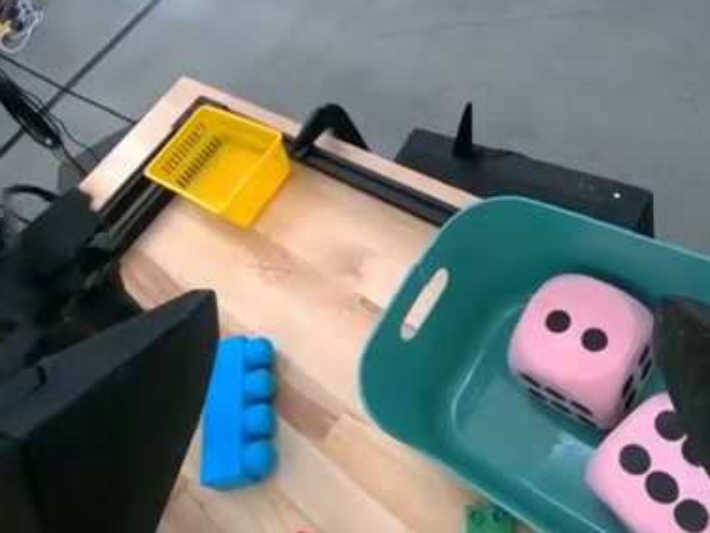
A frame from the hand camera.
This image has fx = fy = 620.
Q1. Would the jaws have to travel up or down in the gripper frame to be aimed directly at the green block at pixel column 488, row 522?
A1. Down.

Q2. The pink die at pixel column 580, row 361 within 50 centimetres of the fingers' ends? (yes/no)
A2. Yes.

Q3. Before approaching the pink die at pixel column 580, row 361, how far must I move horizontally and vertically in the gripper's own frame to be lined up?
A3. Right by 11.9 centimetres and down by 17.6 centimetres.

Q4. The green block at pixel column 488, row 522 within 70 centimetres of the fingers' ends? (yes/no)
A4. Yes.

